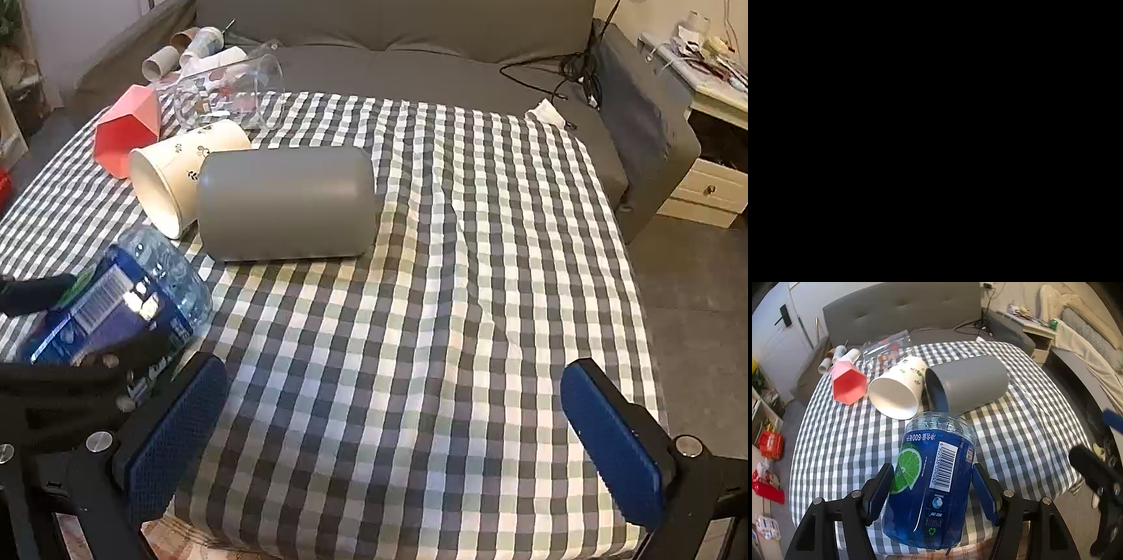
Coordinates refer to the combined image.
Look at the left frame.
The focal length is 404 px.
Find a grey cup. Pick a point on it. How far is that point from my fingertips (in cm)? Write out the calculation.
Where the fingertips would meet: at (398, 353), depth ≈ 12.9 cm
Grey cup: at (286, 203), depth ≈ 21.8 cm
Ahead = object depth - fingertip depth = 21.8 - 12.9 = 8.9 cm
Right of the fingertips ≈ -6.2 cm
Down from the fingertips ≈ -5.8 cm
Distance = √(ahead² + right² + down²) = √(8.9² + (-6.2)² + (-5.8)²) = 12.3 cm
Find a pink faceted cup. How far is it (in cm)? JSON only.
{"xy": [128, 129], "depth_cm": 28.7}
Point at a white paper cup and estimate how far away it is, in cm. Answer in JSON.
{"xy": [181, 179], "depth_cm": 23.4}
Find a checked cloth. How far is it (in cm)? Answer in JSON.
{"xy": [461, 292], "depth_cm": 24.2}
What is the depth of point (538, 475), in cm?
17.3
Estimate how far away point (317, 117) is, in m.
0.377
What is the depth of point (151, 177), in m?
0.251
